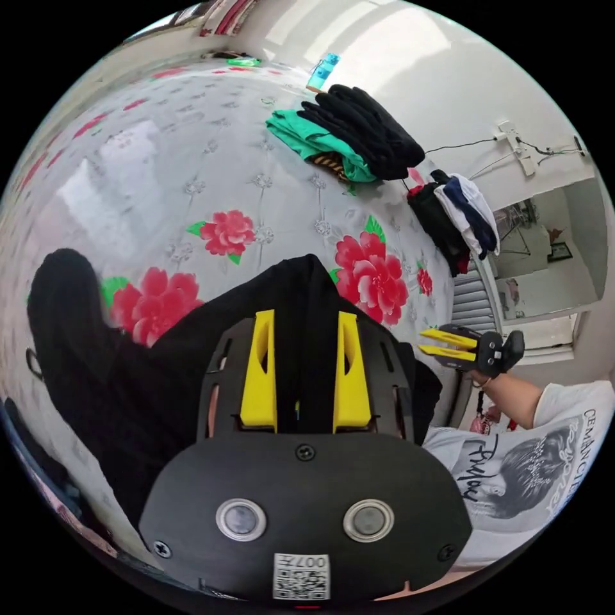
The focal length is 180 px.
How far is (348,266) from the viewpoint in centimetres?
28.5

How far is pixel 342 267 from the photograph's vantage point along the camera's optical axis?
0.279 meters

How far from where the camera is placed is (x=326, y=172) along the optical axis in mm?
310

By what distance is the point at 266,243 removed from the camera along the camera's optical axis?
228mm

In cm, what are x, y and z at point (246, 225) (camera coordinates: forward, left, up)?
(21.9, 8.7, 12.0)

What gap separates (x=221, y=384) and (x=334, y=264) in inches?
9.51

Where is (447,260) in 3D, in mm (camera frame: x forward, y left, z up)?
(482, -454, 176)

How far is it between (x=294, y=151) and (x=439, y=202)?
40.5 cm

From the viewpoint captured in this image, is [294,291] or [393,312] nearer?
[294,291]

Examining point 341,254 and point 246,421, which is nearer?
point 246,421

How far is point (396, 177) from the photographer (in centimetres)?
35.4

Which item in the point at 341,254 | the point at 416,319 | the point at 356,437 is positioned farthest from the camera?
the point at 416,319

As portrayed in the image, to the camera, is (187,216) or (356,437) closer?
(356,437)

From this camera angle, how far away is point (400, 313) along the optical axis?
32.8cm

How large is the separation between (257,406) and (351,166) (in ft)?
1.304

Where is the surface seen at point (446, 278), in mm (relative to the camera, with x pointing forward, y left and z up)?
(461, -423, 110)

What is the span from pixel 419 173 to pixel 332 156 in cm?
73.7

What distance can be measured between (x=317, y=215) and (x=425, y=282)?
31.0 centimetres

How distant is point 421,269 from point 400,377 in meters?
0.418

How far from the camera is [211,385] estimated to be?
0.230ft

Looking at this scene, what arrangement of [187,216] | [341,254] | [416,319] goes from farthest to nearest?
1. [416,319]
2. [341,254]
3. [187,216]

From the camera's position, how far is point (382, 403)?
0.066m

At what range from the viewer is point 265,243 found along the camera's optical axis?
0.228 meters
